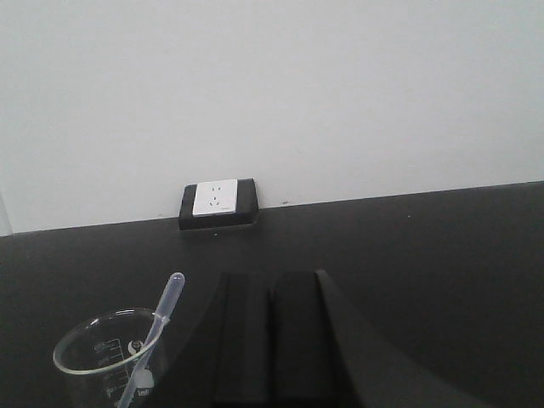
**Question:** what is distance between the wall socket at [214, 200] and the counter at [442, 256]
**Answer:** Approximately 44.1 cm.

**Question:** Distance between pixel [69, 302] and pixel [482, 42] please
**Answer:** Approximately 81.4 cm.

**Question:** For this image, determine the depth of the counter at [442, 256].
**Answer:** Approximately 57.8 cm.

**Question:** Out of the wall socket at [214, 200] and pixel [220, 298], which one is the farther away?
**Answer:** The wall socket at [214, 200].

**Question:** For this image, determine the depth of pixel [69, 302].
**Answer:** Approximately 58.8 cm.

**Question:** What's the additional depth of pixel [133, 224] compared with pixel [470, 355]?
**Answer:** Approximately 51.4 cm.

